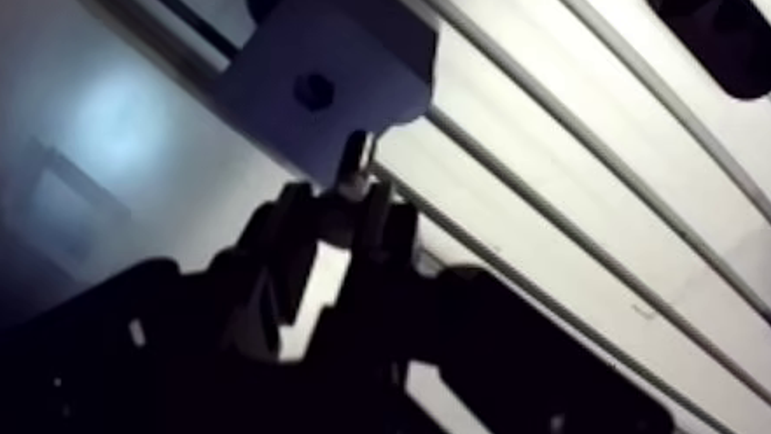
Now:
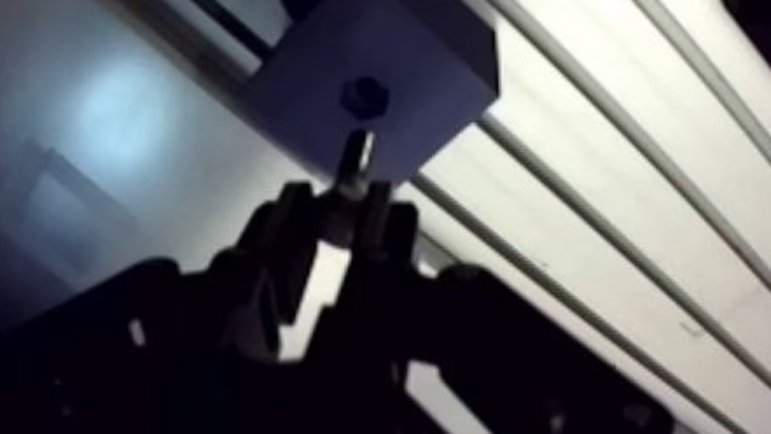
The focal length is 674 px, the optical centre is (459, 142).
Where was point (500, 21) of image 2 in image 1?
[442, 23]
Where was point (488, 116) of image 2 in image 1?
[434, 109]
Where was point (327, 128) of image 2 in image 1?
[287, 120]
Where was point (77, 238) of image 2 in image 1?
[76, 230]
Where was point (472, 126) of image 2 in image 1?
[421, 119]
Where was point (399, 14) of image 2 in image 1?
[340, 18]
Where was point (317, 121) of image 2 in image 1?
[275, 112]
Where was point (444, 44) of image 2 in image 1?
[380, 43]
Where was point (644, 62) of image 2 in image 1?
[575, 57]
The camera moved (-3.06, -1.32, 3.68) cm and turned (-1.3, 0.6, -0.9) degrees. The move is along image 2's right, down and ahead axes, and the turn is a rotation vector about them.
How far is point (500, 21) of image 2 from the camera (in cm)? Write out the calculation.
Same point in image 1: (442, 23)
Lens distortion: small
Without the rotation = (442, 23) rotated by (1.3, -0.6, 0.9) degrees = (437, 7)
Shift in x = 437 − 500 = -63 px
Pixels from centre = 437 − 459 = -22 px
Depth = (focal length × move right − pixels from centre × move ahead) ÷ shift = (674 × (-3.06) − (-22) × 3.68) ÷ (-63) = (-2062.44 − (-80.96)) ÷ (-63) = -1981.48 ÷ (-63) = 31.5 cm
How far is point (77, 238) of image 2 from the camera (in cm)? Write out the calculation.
Same point in image 1: (76, 230)
Lens distortion: too large to triangulate
Estimated depth ≈ 37.4 cm
